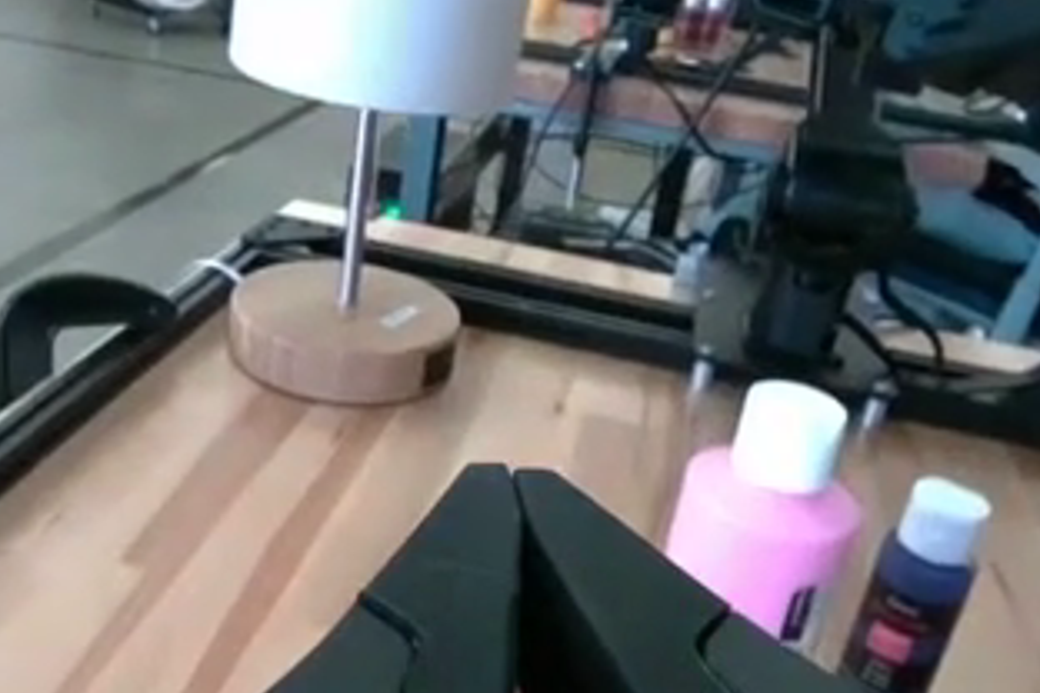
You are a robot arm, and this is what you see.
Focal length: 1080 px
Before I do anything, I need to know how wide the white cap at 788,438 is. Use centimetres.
roughly 2.7 cm
